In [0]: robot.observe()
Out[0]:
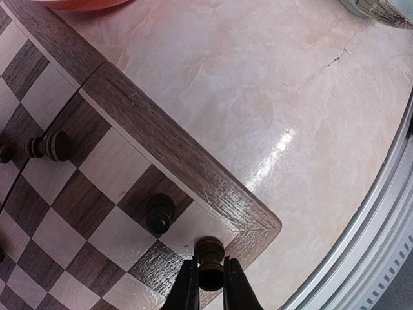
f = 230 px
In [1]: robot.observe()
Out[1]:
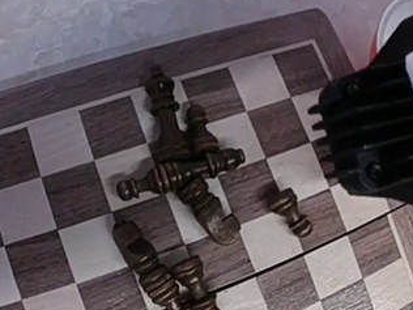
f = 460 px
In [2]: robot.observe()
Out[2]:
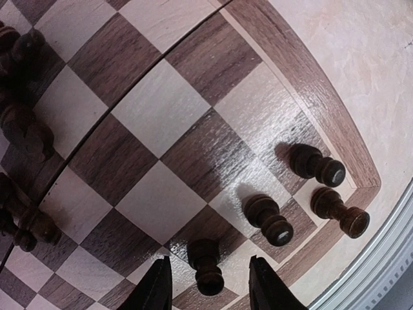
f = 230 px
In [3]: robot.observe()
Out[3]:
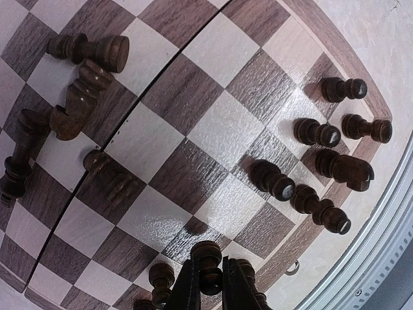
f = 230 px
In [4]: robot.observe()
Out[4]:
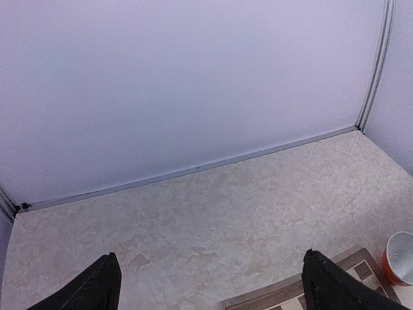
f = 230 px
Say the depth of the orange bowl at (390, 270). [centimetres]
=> 27.2 centimetres
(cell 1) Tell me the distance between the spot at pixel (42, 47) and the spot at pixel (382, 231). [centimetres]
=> 24.4 centimetres
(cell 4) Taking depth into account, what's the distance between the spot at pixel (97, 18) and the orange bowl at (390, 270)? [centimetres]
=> 67.8 centimetres
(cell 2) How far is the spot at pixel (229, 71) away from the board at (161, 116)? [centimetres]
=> 3.4 centimetres
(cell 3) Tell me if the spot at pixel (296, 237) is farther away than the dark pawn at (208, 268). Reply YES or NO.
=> YES
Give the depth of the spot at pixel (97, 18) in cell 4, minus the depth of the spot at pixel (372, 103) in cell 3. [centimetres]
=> 19.0 centimetres
